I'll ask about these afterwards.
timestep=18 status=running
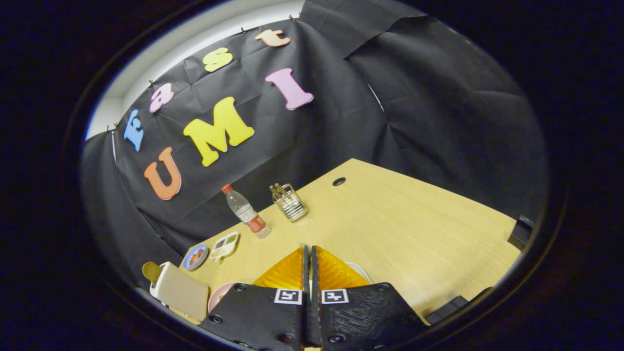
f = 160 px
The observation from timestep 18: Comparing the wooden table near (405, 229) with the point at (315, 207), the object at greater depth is the point at (315, 207).
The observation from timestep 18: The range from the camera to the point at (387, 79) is 23.3 in.
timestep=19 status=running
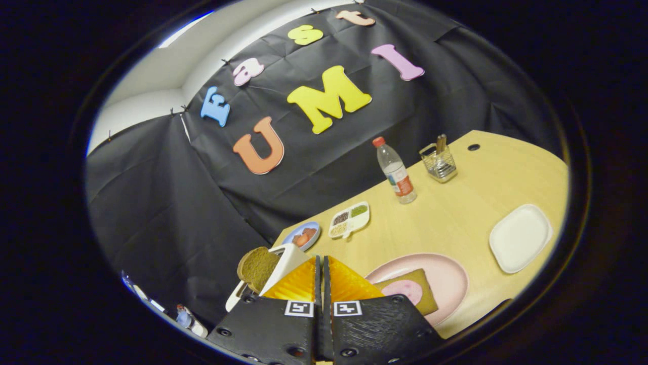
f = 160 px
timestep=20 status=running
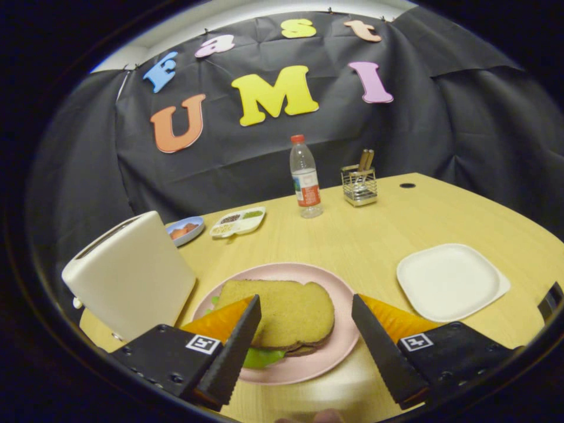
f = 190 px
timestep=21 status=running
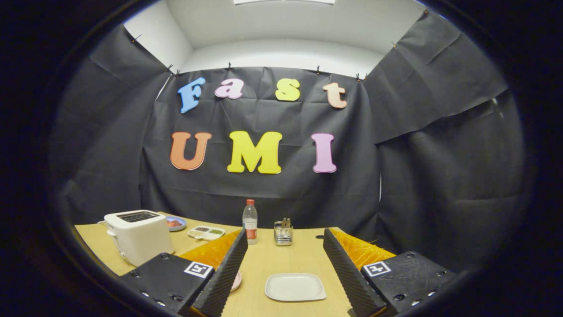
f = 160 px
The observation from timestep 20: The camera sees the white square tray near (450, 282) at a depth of 6.0 in.
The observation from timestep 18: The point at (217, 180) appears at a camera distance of 29.6 in.
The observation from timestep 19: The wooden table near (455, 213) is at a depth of 11.9 in.
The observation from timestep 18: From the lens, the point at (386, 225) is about 12.0 in away.
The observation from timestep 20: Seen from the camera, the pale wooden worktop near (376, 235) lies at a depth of 13.2 in.
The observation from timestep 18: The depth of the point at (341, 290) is 2.6 in.
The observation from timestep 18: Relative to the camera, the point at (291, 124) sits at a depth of 31.4 in.
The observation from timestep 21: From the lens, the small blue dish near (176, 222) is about 25.3 in away.
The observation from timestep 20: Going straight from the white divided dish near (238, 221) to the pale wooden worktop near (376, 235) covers 15.4 in.
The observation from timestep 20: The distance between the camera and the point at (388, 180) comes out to 25.8 in.
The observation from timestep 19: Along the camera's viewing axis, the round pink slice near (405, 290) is 7.6 in out.
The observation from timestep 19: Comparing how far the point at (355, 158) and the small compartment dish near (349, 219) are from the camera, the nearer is the small compartment dish near (349, 219).
